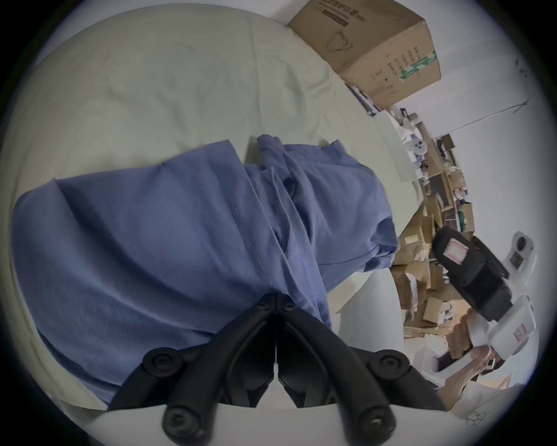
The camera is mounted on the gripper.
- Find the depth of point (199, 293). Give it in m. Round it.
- 0.10m
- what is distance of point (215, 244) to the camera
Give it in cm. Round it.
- 11cm
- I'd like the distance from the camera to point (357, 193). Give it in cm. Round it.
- 17cm
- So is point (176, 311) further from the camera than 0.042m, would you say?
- yep
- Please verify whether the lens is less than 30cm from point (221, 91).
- yep
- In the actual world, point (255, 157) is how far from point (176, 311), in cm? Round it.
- 15cm
